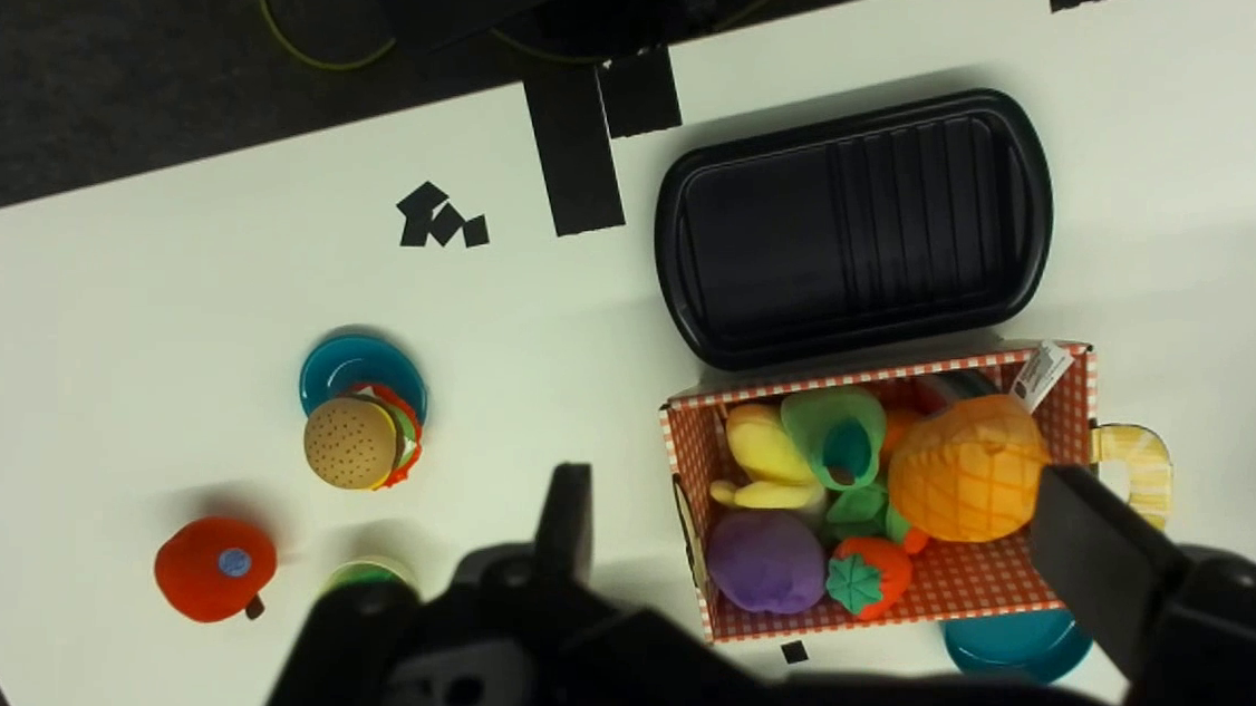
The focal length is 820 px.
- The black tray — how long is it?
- 0.258 m
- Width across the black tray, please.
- 0.156 m
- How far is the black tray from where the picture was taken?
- 0.565 m
